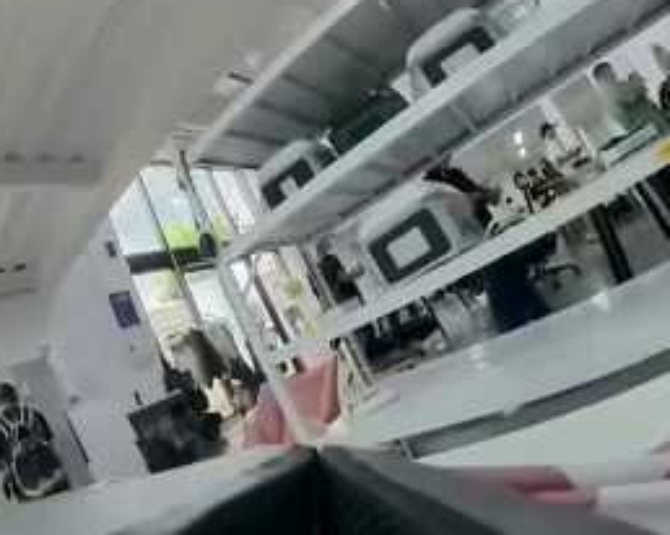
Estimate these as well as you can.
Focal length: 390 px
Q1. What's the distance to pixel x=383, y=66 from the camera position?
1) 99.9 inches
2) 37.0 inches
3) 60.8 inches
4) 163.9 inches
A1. 3

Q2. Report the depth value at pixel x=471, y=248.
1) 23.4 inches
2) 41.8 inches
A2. 2

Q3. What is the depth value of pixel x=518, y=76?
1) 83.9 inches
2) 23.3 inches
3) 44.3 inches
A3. 3

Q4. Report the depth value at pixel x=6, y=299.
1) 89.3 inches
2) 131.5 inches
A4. 2

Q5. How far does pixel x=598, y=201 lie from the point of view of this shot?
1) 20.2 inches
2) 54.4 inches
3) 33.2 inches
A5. 3

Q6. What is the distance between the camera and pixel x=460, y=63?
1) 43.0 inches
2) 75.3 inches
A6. 1

